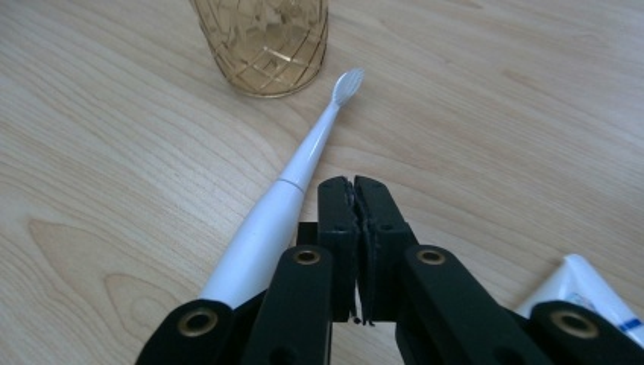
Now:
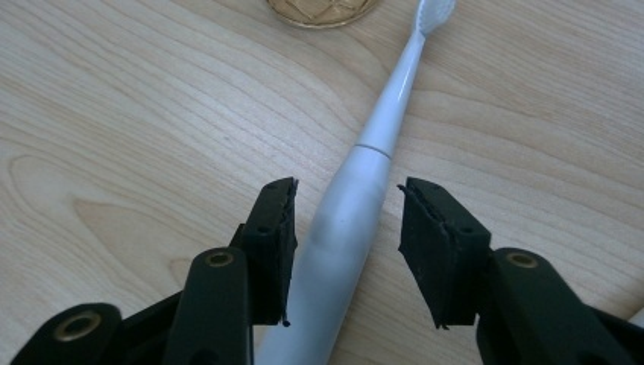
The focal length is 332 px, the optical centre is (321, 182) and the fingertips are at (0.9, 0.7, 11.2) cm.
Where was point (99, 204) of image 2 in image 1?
[52, 224]
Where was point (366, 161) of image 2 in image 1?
[284, 193]
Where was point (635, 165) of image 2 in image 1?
[501, 208]
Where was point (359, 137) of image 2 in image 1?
[280, 175]
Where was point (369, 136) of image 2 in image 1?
[288, 173]
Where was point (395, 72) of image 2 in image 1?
[314, 127]
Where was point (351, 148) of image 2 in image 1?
[273, 182]
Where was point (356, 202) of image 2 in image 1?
[271, 222]
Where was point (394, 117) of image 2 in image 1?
[310, 161]
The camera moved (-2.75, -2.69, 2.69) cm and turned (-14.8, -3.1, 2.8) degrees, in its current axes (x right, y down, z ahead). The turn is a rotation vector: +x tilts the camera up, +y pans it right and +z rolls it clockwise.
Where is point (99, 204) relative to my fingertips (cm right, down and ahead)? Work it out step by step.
In image 1: (52, 224)
Lens distortion: small
Without the rotation = (52, 224) rotated by (14.8, 3.1, -2.8) degrees = (82, 150)
Parallax in y = 150 - 204 = -54 px
Pixels from centre = 150 - 182 = -32 px
Depth = (focal length × move down - pixels from centre × move ahead) / parallax = (332 × (-2.69) - (-32) × 2.69) / (-54) = (-893.08 - (-86.08)) / (-54) = -807 / (-54) = 14.9 cm
Right of the camera = (x - centre x) × depth / focal length = (99 - 321) × 14.9 / 332 = -10.0 cm
Down from the camera = (y - centre y) × depth / focal length = (204 - 182) × 14.9 / 332 = 1.0 cm
From the fingertips = (right, down, depth) - fingertips = (-10.0, 1.0, 14.9) - (0.9, 0.7, 11.2) = (-10.9, 0.3, 3.7) cm
Would the fingertips close on that exact spot? no
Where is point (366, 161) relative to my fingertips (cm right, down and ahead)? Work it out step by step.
In image 1: (284, 193)
Lens distortion: small
Without the rotation = (284, 193) rotated by (14.8, 3.1, -2.8) degrees = (300, 108)
Parallax in x = 300 - 366 = -66 px
Pixels from centre = 300 - 321 = -21 px
Depth = (focal length × move right - pixels from centre × move ahead) / parallax = (332 × (-2.75) - (-21) × 2.69) / (-66) = (-913 - (-56.49)) / (-66) = -856.51 / (-66) = 13.0 cm
Right of the camera = (x - centre x) × depth / focal length = (366 - 321) × 13.0 / 332 = 1.8 cm
Down from the camera = (y - centre y) × depth / focal length = (161 - 182) × 13.0 / 332 = -0.8 cm
From the fingertips = (right, down, depth) - fingertips = (1.8, -0.8, 13.0) - (0.9, 0.7, 11.2) = (0.9, -1.5, 1.8) cm
Would the fingertips close on that exact spot? no
